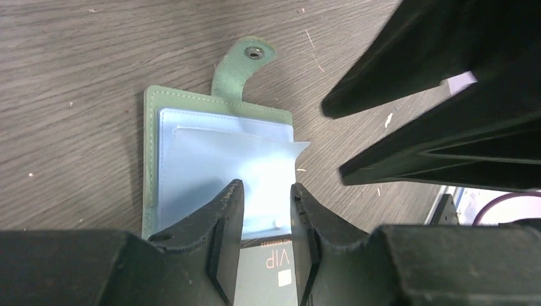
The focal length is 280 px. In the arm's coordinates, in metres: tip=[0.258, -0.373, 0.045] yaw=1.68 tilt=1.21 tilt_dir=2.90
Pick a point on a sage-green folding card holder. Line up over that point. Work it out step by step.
Sage-green folding card holder: at (201, 103)
Spot straight below the gripper: (234, 190)
Error right in the picture: about -0.031 m
Error up in the picture: about 0.046 m
Picture right, in the arm's axes = (cos(yaw), sin(yaw)) = (cos(1.68), sin(1.68)) = (-0.109, 0.994)
Picture up, in the arm's axes = (-sin(yaw), cos(yaw)) = (-0.994, -0.109)
Move = error right * picture right + error up * picture up = -0.031 * (-0.109, 0.994) + 0.046 * (-0.994, -0.109) = (-0.042, -0.036) m
New position = tip + move = (0.258, -0.373) + (-0.042, -0.036) = (0.216, -0.409) m
Distance to move = sqrt((-0.042)^2 + (-0.036)^2) = 0.055 m
Lined up to begin with (within 0.02 m)? 0.055 >= 0.02, so no
